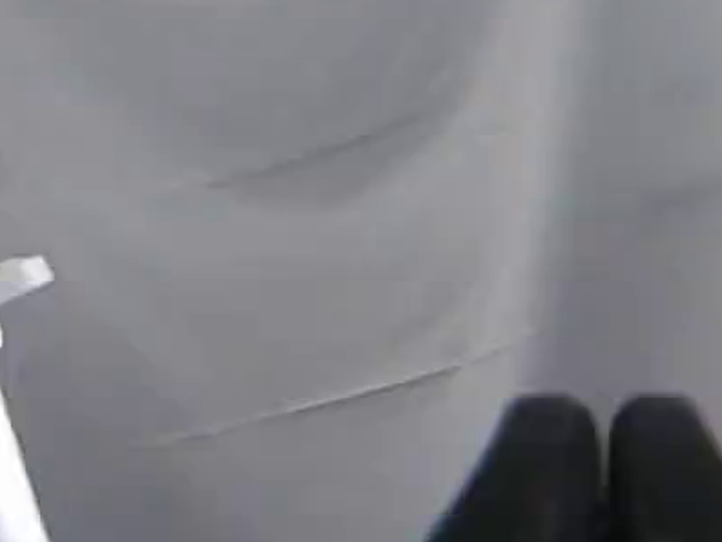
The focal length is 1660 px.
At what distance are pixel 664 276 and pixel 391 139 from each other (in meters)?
0.304

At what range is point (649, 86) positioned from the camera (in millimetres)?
1470

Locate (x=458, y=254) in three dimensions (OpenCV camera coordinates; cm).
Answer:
(9.4, -1.5, 160.2)

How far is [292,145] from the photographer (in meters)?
1.653

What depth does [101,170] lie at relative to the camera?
176.1 cm

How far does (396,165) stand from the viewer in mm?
1613

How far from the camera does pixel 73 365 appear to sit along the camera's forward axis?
1846 millimetres

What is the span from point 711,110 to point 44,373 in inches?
32.00

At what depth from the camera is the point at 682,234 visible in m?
1.485

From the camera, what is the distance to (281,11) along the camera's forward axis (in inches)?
63.27

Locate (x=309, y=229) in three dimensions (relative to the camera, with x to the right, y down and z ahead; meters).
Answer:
(-0.051, -0.042, 1.671)

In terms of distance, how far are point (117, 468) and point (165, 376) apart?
0.128m

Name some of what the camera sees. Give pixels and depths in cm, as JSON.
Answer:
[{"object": "lamp", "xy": [17, 537], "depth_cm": 79.0}]

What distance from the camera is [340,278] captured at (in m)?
1.670

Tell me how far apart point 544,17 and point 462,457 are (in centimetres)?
44.9
